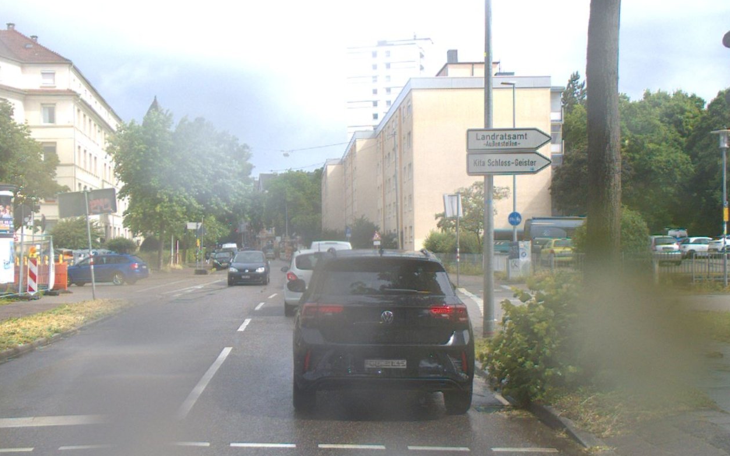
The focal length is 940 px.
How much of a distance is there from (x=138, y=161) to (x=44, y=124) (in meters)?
17.2

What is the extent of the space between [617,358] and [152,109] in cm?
6007

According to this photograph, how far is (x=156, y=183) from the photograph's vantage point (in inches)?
2480

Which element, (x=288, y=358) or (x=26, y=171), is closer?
(x=288, y=358)

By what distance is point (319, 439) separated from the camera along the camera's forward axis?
8.56 meters

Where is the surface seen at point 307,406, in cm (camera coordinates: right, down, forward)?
(-53, 157, 866)

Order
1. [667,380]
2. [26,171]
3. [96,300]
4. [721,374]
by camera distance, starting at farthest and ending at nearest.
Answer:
[26,171]
[96,300]
[721,374]
[667,380]

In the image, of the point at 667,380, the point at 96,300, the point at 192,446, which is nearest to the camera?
the point at 192,446

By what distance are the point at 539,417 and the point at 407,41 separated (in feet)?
26.2

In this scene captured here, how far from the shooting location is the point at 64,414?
29.9ft

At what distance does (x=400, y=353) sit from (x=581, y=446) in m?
1.79

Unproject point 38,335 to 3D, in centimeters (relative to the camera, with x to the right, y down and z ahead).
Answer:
(-596, 185, 1681)

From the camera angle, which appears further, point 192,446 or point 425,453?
point 425,453

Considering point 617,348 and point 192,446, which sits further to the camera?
point 617,348

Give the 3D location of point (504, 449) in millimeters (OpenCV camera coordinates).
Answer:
(1260, 1911, 8529)

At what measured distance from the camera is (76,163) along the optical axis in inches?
3013

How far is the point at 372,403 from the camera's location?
28.1 ft

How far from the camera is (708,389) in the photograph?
9417mm

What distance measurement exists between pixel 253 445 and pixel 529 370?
3.39 m

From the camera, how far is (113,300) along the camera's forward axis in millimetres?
27008

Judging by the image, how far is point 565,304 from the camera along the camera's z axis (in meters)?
9.84

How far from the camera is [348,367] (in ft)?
28.5

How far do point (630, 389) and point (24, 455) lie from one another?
5502 millimetres
